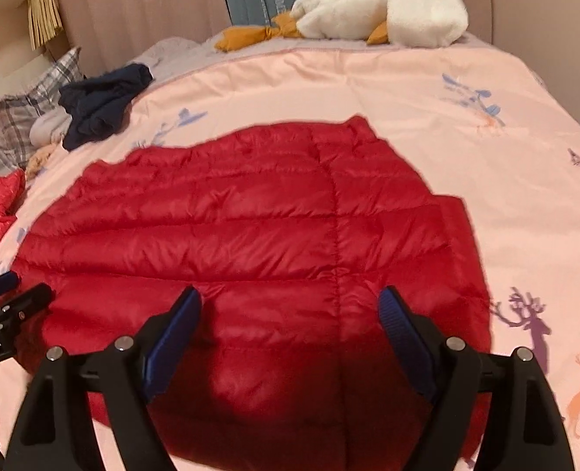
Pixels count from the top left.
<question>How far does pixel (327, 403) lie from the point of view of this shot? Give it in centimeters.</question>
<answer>10.1 cm</answer>
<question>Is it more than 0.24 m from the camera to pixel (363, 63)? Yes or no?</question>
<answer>yes</answer>
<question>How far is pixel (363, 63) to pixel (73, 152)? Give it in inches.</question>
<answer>31.7 in</answer>
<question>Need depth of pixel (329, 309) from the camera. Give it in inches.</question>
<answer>4.8 in</answer>
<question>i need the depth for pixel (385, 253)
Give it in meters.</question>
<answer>0.135 m</answer>
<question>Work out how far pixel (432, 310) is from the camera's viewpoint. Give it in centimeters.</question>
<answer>11.6 cm</answer>
